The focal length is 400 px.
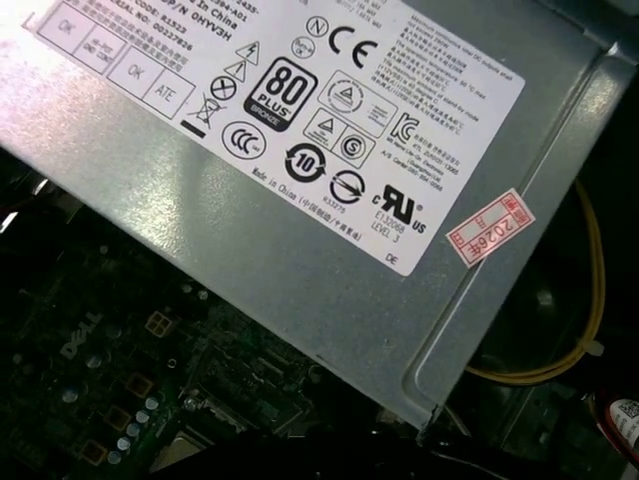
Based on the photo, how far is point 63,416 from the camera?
0.633ft

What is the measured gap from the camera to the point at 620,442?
15.0 cm

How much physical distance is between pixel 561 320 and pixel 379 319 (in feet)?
0.667

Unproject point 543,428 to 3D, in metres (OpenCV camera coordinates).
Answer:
(0.120, 0.098, 0.209)

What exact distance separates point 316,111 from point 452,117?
0.080 ft

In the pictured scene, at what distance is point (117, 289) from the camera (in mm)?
202

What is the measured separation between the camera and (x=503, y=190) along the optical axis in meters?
0.069

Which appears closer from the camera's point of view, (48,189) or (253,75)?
(253,75)

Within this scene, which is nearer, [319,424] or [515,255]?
[515,255]

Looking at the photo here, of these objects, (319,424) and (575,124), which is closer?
(575,124)

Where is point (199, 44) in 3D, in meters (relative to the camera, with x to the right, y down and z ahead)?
(-0.021, -0.035, 0.069)

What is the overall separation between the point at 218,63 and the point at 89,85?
0.022 m

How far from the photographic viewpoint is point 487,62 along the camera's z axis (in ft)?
0.235

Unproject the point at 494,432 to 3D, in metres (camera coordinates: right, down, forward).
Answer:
(0.094, 0.101, 0.211)

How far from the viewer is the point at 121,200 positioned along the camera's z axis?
6.6 centimetres

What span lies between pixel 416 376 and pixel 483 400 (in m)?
0.178

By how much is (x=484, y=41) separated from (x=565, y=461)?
227mm

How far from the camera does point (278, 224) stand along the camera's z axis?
0.066 meters

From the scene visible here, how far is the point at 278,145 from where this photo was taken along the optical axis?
68mm

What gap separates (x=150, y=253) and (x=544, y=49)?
19.1 centimetres

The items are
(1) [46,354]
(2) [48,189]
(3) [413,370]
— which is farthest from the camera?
(1) [46,354]

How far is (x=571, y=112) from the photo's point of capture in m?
0.071

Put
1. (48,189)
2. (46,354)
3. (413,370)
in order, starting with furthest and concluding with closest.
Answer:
(46,354) → (48,189) → (413,370)
